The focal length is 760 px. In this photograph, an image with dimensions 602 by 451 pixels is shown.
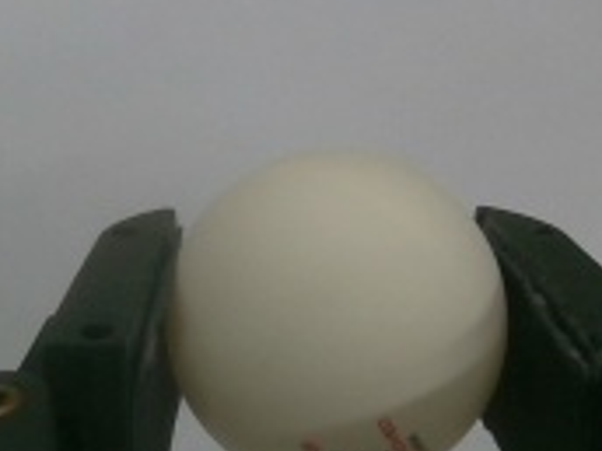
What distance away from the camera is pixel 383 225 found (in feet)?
0.222

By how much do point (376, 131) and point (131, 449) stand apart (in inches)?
8.89

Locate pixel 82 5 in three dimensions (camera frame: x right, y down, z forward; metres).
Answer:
(-0.081, -0.082, 0.276)

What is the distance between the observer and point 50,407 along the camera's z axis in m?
0.073

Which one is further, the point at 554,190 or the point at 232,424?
the point at 554,190

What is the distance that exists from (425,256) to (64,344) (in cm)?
3.5

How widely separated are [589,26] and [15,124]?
10.47 inches

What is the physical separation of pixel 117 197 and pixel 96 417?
0.564 feet

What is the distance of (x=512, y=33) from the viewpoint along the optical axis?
0.344 m

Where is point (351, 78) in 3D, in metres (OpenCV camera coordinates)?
(0.019, -0.057, 0.298)

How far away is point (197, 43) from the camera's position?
0.930ft

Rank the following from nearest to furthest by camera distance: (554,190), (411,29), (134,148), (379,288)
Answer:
(379,288) < (134,148) < (554,190) < (411,29)

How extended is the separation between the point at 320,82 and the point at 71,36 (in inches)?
3.68

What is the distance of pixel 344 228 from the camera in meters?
0.067

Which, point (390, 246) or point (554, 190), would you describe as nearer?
point (390, 246)

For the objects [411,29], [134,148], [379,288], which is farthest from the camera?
[411,29]

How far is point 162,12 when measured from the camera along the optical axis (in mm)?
287

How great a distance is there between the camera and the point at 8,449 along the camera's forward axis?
0.204 ft

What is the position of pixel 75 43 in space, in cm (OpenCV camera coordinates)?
(-8.1, -6.5, 26.6)

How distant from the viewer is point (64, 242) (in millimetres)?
224

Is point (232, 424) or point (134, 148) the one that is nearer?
point (232, 424)

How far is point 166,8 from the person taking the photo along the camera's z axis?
289 mm
